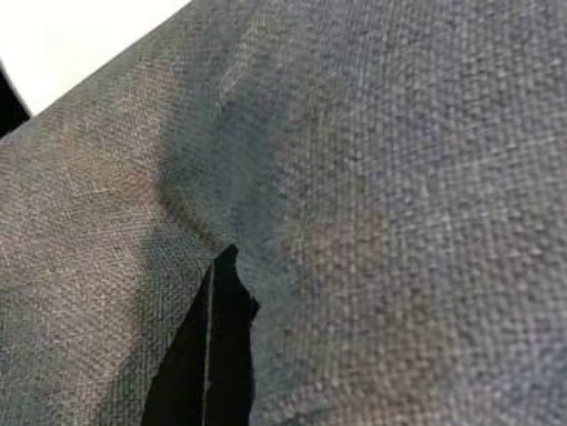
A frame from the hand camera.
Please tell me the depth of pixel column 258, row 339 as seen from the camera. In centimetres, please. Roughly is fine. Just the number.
7

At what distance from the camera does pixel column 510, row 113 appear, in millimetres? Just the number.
63

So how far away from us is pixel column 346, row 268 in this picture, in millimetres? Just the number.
64

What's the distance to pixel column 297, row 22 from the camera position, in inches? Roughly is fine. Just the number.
3

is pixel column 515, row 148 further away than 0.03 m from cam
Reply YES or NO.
YES

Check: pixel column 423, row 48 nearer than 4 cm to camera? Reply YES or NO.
NO

